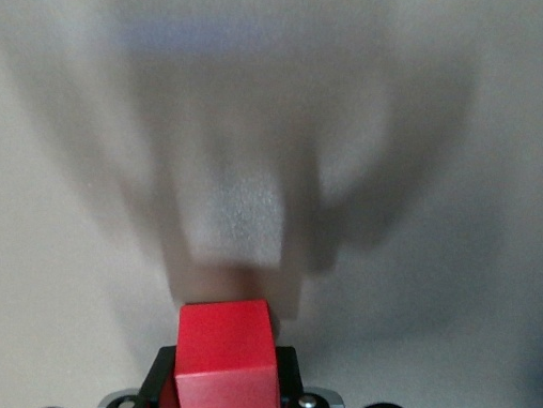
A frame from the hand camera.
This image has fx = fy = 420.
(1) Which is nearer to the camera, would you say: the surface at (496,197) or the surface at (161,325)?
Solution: surface at (496,197)
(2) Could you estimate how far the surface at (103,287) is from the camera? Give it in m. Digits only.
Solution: 0.167
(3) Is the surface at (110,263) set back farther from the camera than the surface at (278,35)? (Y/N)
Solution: Y
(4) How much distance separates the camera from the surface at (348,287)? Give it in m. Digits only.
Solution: 0.165
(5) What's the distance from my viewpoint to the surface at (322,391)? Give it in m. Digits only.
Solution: 0.136
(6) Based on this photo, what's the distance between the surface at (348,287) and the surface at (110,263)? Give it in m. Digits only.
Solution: 0.096
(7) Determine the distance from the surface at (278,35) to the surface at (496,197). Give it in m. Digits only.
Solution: 0.093
